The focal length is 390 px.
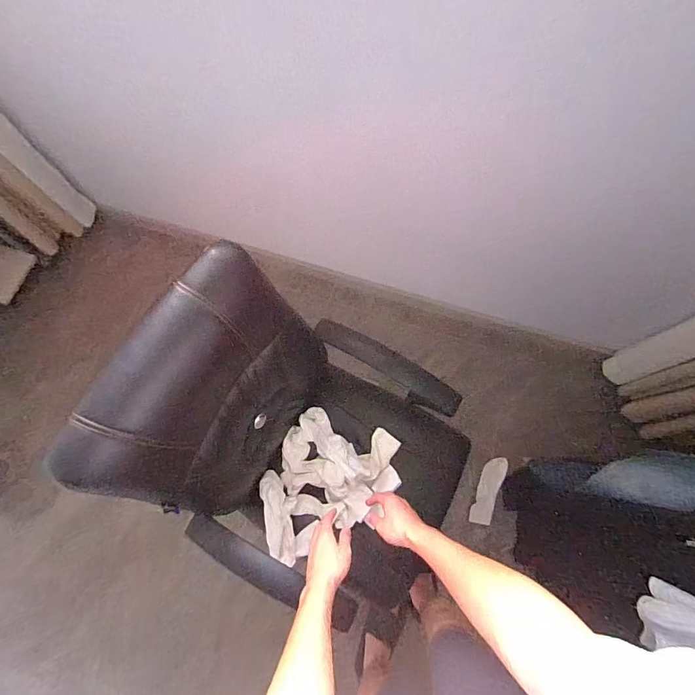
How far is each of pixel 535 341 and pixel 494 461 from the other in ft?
1.59

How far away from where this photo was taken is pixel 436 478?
3.536 feet

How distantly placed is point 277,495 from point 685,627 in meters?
0.96

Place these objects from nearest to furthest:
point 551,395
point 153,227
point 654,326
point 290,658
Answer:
point 290,658
point 654,326
point 551,395
point 153,227

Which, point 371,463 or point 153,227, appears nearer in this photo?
point 371,463

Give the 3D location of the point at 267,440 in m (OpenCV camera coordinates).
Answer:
(-0.206, 0.238, 0.994)

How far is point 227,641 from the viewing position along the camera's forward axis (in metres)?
1.48

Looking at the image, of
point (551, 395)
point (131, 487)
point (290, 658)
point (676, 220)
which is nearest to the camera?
point (290, 658)

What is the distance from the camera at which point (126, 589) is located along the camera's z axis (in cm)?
153.5

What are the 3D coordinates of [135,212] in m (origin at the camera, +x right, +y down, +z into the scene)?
(-1.069, -0.682, 1.952)

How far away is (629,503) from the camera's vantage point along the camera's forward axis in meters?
1.03

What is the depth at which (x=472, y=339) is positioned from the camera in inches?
63.33

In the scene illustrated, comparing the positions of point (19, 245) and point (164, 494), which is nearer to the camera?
point (164, 494)

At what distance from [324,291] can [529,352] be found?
0.93 metres

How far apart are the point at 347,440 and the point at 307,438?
115mm

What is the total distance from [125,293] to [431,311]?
166.4cm

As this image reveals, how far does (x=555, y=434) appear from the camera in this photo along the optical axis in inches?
55.09

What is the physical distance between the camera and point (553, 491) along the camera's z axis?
51.30 inches

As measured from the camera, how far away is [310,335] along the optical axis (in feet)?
3.46

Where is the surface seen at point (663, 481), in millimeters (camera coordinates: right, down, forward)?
(758, 322, 926)

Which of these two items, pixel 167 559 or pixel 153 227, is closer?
pixel 167 559

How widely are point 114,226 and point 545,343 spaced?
6.817 ft

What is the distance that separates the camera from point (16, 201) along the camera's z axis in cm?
159.0
